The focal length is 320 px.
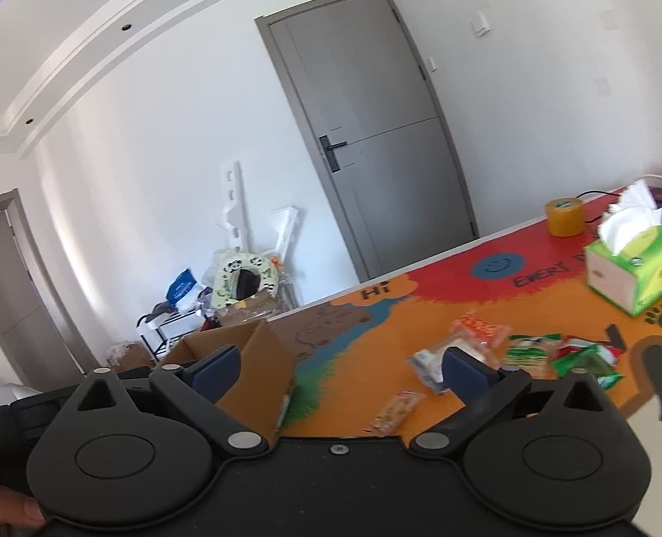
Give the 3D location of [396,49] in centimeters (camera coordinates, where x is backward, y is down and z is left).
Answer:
(-163.7, -137.2, -39.7)

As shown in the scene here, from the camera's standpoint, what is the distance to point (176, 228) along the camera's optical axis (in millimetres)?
1987

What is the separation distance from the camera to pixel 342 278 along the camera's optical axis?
210.9 centimetres

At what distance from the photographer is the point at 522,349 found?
269 millimetres

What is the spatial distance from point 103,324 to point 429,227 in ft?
8.97

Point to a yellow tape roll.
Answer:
(564,217)

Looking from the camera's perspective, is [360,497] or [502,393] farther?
[502,393]

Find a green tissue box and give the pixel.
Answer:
(630, 268)

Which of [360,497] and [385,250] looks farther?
[385,250]

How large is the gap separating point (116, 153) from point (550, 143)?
2.51 meters

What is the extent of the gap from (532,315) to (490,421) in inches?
13.58

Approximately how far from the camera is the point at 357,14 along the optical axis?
1.56 meters

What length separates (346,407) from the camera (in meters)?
0.33

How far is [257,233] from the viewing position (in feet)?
6.55

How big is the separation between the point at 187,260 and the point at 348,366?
76.87 inches

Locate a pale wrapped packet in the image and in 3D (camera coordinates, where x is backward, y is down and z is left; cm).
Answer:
(429, 363), at (-30.3, 9.5, -9.9)

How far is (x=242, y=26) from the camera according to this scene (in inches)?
61.75

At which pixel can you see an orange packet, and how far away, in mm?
(480,327), 326 mm

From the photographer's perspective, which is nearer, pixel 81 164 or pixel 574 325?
pixel 574 325

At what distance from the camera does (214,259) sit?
5.867 ft

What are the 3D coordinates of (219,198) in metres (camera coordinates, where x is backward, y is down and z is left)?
(-1.929, -0.445, 0.711)
